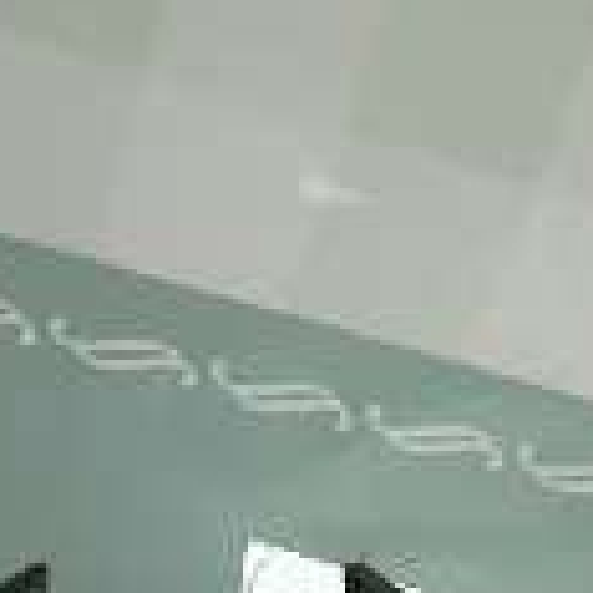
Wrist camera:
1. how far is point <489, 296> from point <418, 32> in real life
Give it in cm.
Roughly 5.9 cm
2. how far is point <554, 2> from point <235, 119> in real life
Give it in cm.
Roughly 6.4 cm
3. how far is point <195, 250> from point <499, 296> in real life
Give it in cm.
Roughly 6.6 cm
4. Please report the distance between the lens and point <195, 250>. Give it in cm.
Roughly 24.7 cm
